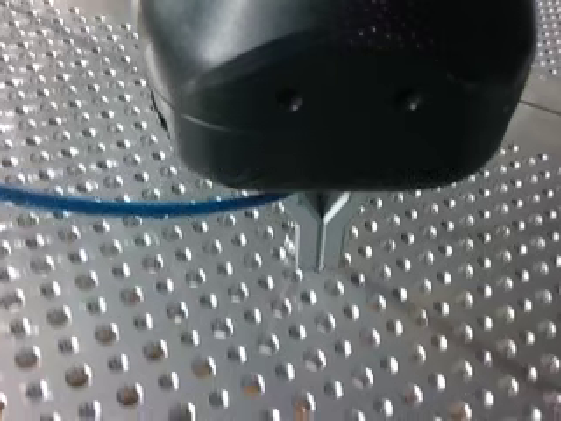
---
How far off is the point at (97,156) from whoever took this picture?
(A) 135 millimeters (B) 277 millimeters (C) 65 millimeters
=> (B) 277 millimeters
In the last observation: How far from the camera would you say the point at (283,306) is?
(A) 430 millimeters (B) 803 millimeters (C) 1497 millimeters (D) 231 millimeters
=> (D) 231 millimeters
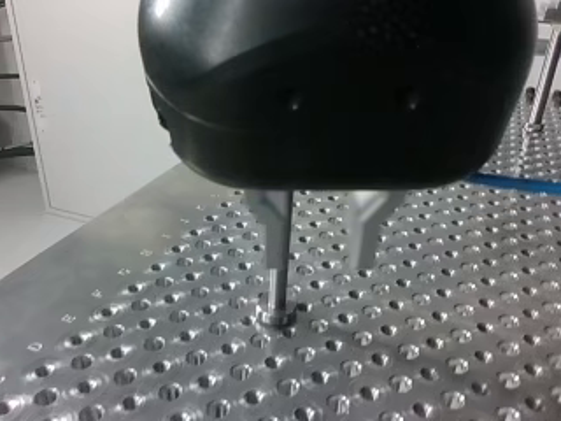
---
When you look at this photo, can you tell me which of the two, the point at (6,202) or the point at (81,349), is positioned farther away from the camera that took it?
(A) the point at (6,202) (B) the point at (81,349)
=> (A) the point at (6,202)
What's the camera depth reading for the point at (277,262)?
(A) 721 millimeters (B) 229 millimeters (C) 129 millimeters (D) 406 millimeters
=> (B) 229 millimeters
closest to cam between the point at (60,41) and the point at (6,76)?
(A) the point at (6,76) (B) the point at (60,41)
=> (B) the point at (60,41)
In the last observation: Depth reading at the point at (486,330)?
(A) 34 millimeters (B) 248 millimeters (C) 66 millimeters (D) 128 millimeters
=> (B) 248 millimeters
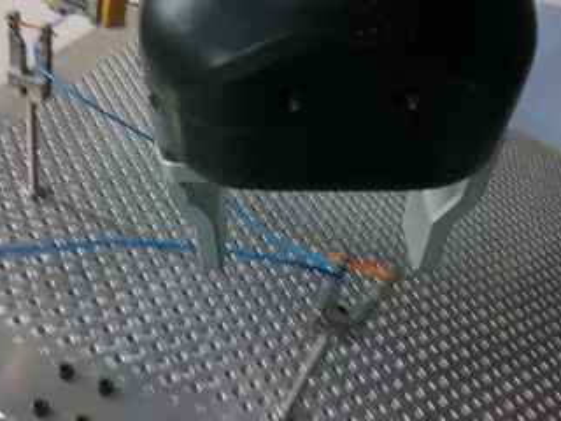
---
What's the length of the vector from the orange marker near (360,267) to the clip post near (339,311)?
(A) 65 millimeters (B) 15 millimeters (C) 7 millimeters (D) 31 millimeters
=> (A) 65 millimeters
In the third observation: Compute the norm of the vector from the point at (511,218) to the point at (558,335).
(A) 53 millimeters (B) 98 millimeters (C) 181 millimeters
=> (C) 181 millimeters
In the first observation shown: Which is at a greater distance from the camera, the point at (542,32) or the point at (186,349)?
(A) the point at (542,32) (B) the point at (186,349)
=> (A) the point at (542,32)
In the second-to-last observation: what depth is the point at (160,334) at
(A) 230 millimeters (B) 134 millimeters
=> (A) 230 millimeters
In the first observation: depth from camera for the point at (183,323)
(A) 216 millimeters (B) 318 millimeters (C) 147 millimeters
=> (A) 216 millimeters
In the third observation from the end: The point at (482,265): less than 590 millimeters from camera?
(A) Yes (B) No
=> (A) Yes
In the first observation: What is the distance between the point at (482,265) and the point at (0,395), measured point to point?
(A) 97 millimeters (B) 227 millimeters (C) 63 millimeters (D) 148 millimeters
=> (B) 227 millimeters
